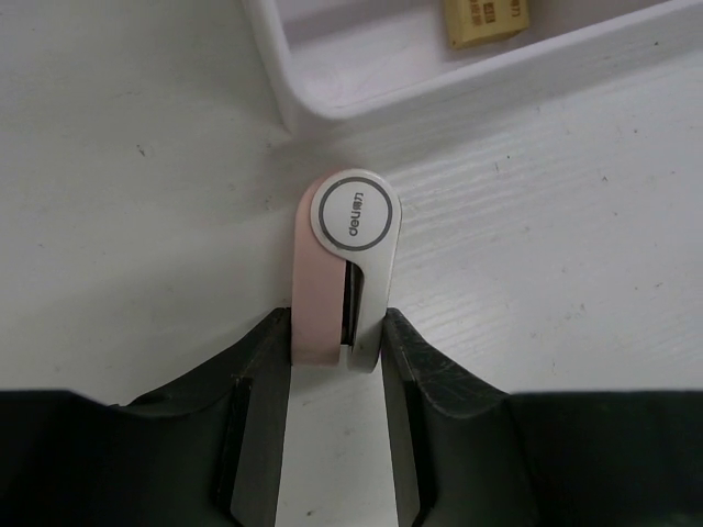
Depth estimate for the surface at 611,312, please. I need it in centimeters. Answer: 17.6
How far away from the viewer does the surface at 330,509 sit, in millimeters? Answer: 172
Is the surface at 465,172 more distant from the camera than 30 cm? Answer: nope
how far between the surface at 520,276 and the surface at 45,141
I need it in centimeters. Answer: 16.7
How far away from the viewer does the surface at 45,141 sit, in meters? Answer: 0.129
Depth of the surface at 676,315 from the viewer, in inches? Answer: 7.2
